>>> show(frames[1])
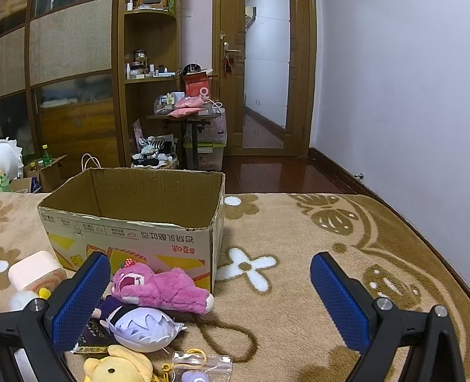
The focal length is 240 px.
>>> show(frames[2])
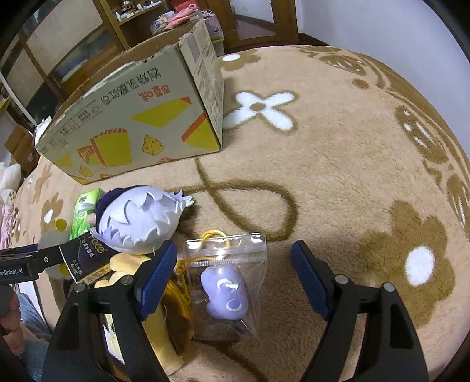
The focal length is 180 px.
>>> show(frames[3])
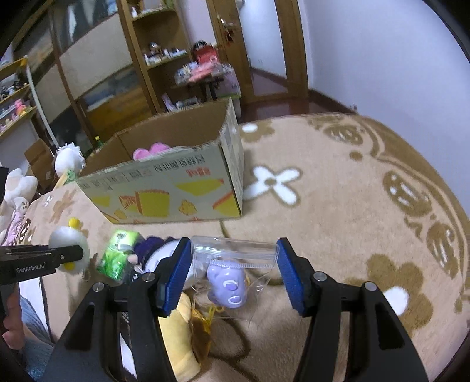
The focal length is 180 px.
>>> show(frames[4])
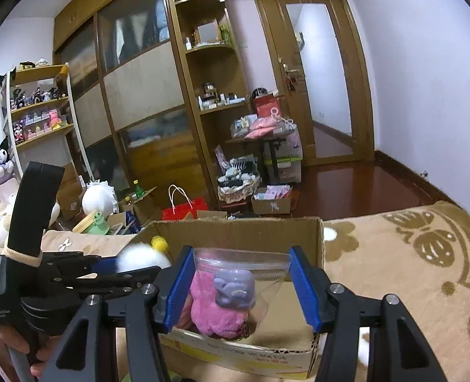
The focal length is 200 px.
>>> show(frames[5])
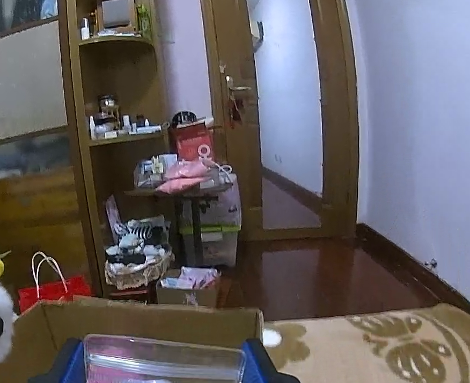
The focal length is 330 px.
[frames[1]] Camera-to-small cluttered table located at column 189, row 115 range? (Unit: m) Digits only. 1.160
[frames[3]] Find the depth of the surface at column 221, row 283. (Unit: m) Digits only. 0.106
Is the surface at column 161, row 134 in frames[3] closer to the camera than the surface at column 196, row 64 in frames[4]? yes
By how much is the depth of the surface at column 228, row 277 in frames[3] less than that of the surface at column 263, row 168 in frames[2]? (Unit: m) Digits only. 0.044
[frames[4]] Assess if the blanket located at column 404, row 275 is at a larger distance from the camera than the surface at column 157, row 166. no
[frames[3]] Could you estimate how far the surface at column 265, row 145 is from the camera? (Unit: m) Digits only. 0.328
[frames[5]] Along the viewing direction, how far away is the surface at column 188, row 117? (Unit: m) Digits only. 1.734
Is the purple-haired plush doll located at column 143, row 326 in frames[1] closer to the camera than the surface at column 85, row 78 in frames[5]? yes
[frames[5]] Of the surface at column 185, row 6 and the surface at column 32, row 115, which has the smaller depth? surface at column 32, row 115
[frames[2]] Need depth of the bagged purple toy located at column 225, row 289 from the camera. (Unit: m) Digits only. 0.104
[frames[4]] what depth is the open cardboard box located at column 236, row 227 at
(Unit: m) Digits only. 0.234
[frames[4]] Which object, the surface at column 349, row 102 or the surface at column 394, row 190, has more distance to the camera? surface at column 349, row 102
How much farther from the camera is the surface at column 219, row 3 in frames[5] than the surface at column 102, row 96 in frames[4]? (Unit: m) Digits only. 0.559
